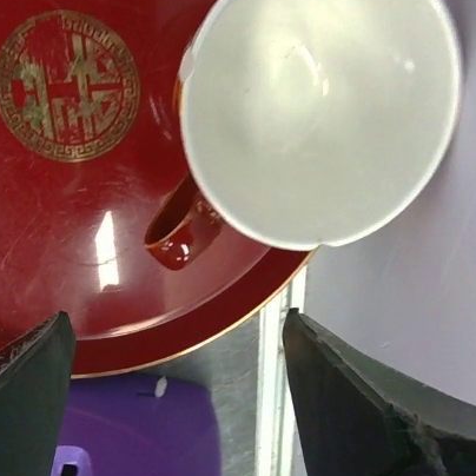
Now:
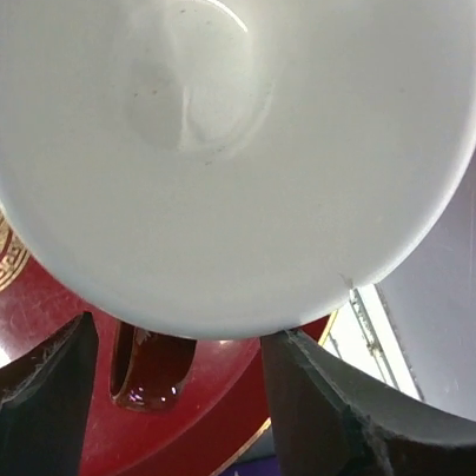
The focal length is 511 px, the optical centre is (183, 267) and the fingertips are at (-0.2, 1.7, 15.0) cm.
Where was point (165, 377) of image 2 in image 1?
[199, 243]
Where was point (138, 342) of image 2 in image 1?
[196, 210]
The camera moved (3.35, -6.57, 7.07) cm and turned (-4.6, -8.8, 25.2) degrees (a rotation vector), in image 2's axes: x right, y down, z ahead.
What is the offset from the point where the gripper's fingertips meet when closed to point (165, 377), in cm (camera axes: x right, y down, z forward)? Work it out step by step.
Match in image 1: (199, 243)
Lens distortion: small
With the camera's turn undone = (199, 243) rotated by (4.6, 8.8, -25.2) degrees = (255, 180)
Disparity in y = 180 - 377 = -197 px
Pixels from centre = 180 - 267 = -87 px
Depth = (focal length * move down - pixels from centre * move ahead) / disparity = (511 * (-6.57) - (-87) * 7.07) / (-197) = (-3357.27 - (-615.09)) / (-197) = -2742.18 / (-197) = 13.9 cm
Right of the camera = (x - centre x) * depth / focal length = (165 - 183) * 13.9 / 511 = -0.5 cm
Down from the camera = (y - centre y) * depth / focal length = (377 - 267) * 13.9 / 511 = 3.0 cm
Offset = (right, down, depth) - fingertips = (-0.5, 3.0, 13.9) - (-0.2, 1.7, 15.0) = (-0.3, 1.3, -1.1) cm
Would the fingertips close on that exact spot? yes
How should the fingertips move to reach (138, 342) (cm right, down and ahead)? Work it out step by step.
Match in image 1: (196, 210)
Lens distortion: small
With the camera's turn undone = (196, 210) rotated by (4.6, 8.8, -25.2) degrees = (238, 151)
Disparity in y = 151 - 342 = -191 px
Pixels from centre = 151 - 267 = -116 px
Depth = (focal length * move down - pixels from centre * move ahead) / disparity = (511 * (-6.57) - (-116) * 7.07) / (-191) = (-3357.27 - (-820.12)) / (-191) = -2537.15 / (-191) = 13.3 cm
Right of the camera = (x - centre x) * depth / focal length = (138 - 183) * 13.3 / 511 = -1.2 cm
Down from the camera = (y - centre y) * depth / focal length = (342 - 267) * 13.3 / 511 = 2.0 cm
Offset = (right, down, depth) - fingertips = (-1.2, 2.0, 13.3) - (-0.2, 1.7, 15.0) = (-1.0, 0.3, -1.7) cm
Would the fingertips close on that exact spot? maybe
